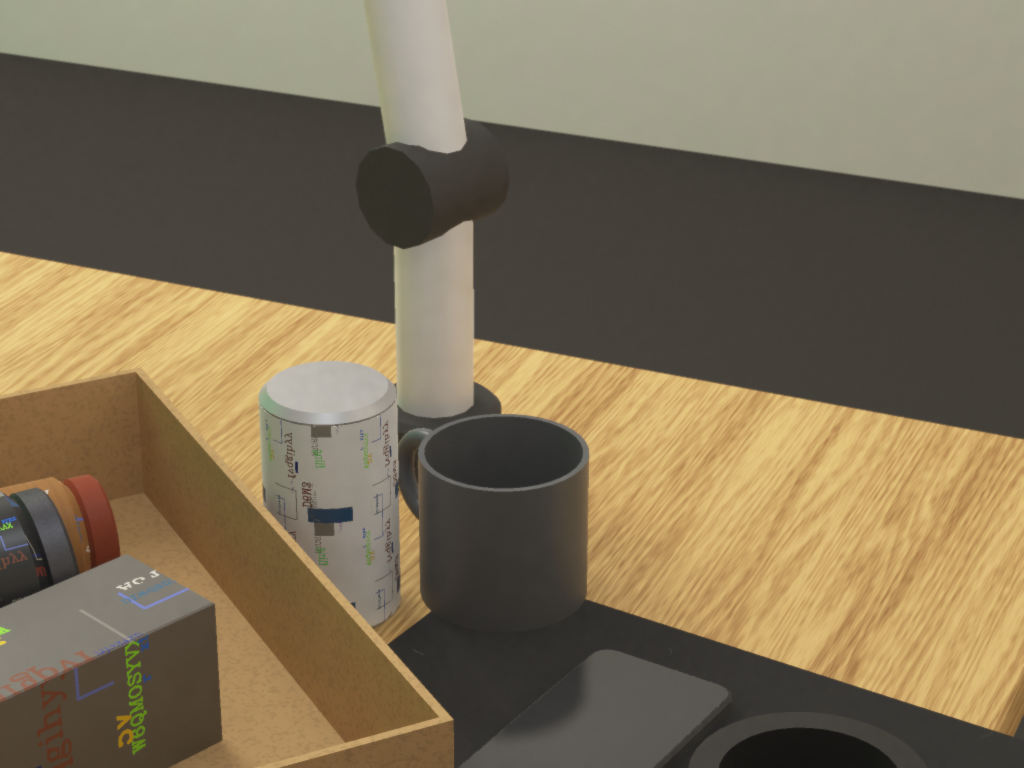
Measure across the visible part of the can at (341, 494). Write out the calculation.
Real span ≈ 6.5 cm
Edge pixels: (263, 496), (398, 494)
Span in pixels = √((398 − 263)² + (496 − 494)²) = 135 px
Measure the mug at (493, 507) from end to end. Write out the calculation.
Real span ≈ 11.4 cm
Edge pixels: (493, 414), (493, 631)
Span in pixels = 631 − 414 = 217 px
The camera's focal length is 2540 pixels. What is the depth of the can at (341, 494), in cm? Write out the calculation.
Depth = focal length × real span ÷ span in pixels = 2540 × 6.5 ÷ 135 = 122.3 cm
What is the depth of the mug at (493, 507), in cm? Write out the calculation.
Depth = focal length × real span ÷ span in pixels = 2540 × 11.4 ÷ 217 = 133.4 cm
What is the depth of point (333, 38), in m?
3.84
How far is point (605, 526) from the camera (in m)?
1.34
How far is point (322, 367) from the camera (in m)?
1.23
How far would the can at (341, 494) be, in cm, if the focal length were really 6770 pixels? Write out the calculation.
Depth = focal length × real span ÷ span in pixels = 6770 × 6.5 ÷ 135 = 326.0 cm
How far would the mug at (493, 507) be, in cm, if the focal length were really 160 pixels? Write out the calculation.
Depth = focal length × real span ÷ span in pixels = 160 × 11.4 ÷ 217 = 8.4 cm
